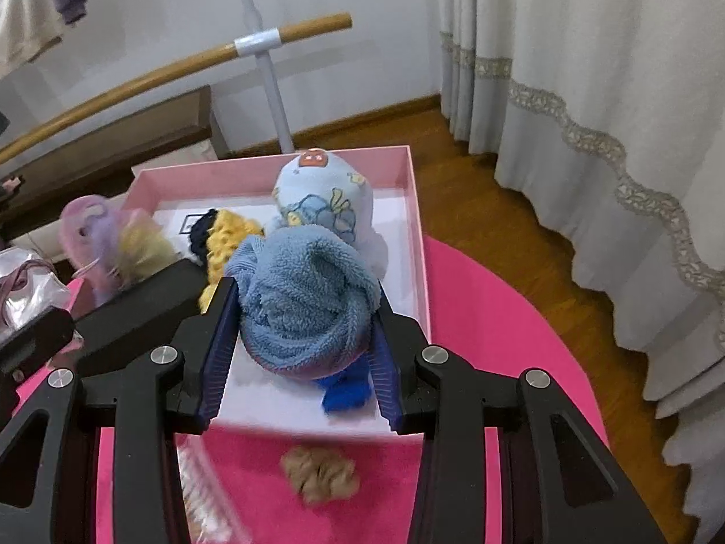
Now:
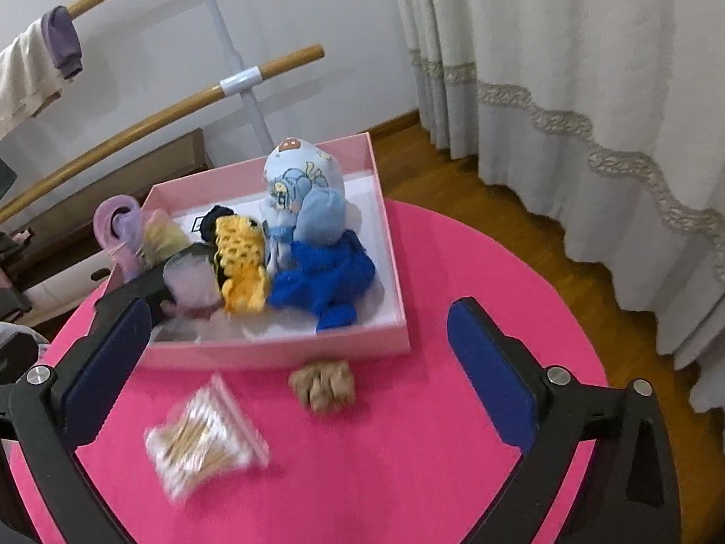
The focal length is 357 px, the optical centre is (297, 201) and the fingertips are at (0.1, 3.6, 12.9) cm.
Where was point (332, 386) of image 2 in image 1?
[332, 486]
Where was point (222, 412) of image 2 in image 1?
[199, 480]
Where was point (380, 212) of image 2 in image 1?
[415, 252]
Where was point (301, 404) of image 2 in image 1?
[292, 490]
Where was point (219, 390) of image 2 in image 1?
[198, 456]
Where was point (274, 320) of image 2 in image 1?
[270, 379]
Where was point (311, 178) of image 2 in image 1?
[336, 211]
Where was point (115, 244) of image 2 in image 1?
[84, 256]
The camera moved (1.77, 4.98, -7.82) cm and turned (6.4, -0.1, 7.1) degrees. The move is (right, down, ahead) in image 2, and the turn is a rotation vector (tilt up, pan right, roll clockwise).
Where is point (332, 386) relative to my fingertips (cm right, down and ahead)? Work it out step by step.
Same point in image 1: (332, 486)
Lens distortion: too large to triangulate
Depth ≈ 20.9 cm
Right of the camera ≈ 2.3 cm
Down from the camera ≈ 12.1 cm
From the fingertips = (right, down, depth) − fingertips = (2.3, 12.1, 20.9) − (0.1, 3.6, 12.9) = (2.2, 8.5, 8.0) cm
Between the fingers? no
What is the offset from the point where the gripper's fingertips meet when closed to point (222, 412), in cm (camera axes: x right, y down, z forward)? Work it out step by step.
Same point in image 1: (199, 480)
Lens distortion: too large to triangulate
Depth ≈ 21.8 cm
Right of the camera ≈ -5.4 cm
Down from the camera ≈ 15.0 cm
From the fingertips = (right, down, depth) − fingertips = (-5.4, 15.0, 21.8) − (0.1, 3.6, 12.9) = (-5.5, 11.4, 8.9) cm
Between the fingers? no
